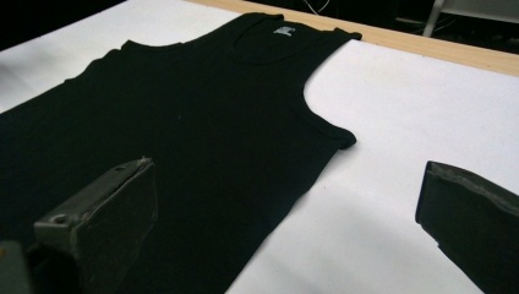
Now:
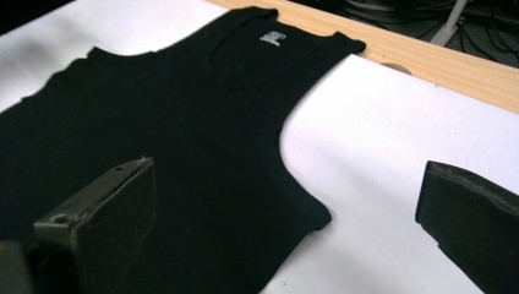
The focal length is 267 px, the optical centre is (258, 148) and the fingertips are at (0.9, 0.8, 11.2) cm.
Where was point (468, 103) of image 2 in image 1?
[449, 66]
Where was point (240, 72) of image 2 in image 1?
[261, 54]
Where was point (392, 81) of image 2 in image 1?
[387, 55]
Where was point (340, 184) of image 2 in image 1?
[358, 119]
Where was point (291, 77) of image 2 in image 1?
[305, 55]
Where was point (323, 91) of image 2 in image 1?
[334, 63]
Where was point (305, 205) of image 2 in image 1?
[332, 132]
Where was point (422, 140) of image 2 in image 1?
[418, 90]
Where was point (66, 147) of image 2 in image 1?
[113, 111]
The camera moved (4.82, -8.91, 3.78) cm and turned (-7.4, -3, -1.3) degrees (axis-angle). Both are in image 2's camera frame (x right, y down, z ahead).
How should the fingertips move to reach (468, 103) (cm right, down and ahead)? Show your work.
Match in image 1: (449, 66)
Lens distortion: small
Corrected for the turn = (449, 66) rotated by (7.4, 3, 1.3) degrees = (484, 27)
Shift in y = 27 - 103 = -76 px
Pixels from centre = 27 - 148 = -121 px
Depth = (focal length * move down - pixels from centre * move ahead) / shift = (267 * (-8.91) - (-121) * 3.78) / (-76) = (-2378.97 - (-457.38)) / (-76) = -1921.59 / (-76) = 25.3 cm
Right of the camera: about 20.1 cm
Down from the camera: about -4.3 cm
From the fingertips = (right, down, depth) - fingertips = (20.1, -4.3, 25.3) - (0.9, 0.8, 11.2) = (19.2, -5.1, 14.1) cm
Between the fingers? no
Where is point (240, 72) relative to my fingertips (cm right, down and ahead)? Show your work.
Match in image 1: (261, 54)
Lens distortion: small
Corrected for the turn = (261, 54) rotated by (7.4, 3, 1.3) degrees = (278, 13)
Shift in y = 13 - 72 = -59 px
Pixels from centre = 13 - 148 = -135 px
Depth = (focal length * move down - pixels from centre * move ahead) / shift = (267 * (-8.91) - (-135) * 3.78) / (-59) = (-2378.97 - (-510.3)) / (-59) = -1868.67 / (-59) = 31.7 cm
Right of the camera = (x - centre x) * depth / focal length = (240 - 258) * 31.7 / 267 = -2.1 cm
Down from the camera = (y - centre y) * depth / focal length = (72 - 148) * 31.7 / 267 = -9.0 cm
From the fingertips = (right, down, depth) - fingertips = (-2.1, -9.0, 31.7) - (0.9, 0.8, 11.2) = (-3.0, -9.8, 20.5) cm
Between the fingers? no
